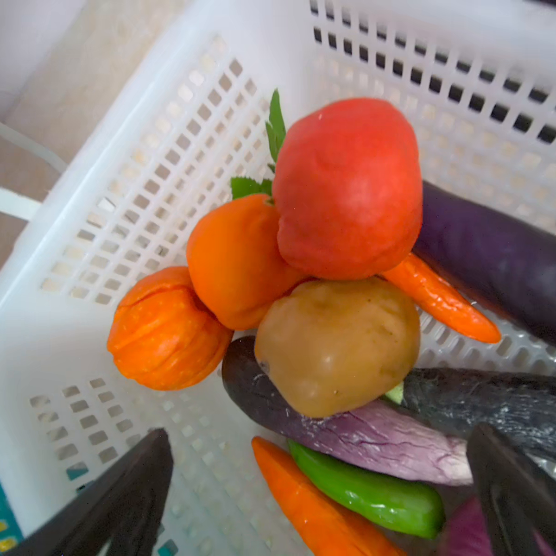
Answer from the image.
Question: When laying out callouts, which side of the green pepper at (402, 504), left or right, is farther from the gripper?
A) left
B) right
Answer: B

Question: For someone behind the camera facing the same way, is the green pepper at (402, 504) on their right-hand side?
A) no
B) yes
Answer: B

